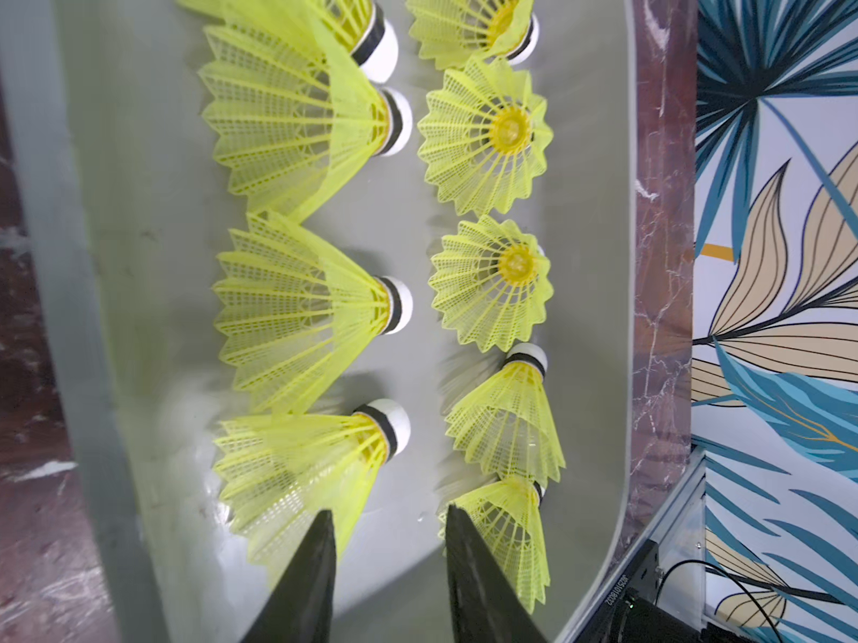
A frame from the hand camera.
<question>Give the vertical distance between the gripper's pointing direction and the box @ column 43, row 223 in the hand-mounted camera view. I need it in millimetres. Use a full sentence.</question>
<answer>From the hand camera's perspective, the box @ column 43, row 223 is offset from the gripper centerline by 73mm up.</answer>
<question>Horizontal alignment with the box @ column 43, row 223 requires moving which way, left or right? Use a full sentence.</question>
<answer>Aligning the TCP with the box @ column 43, row 223 requires a shift to the left.</answer>
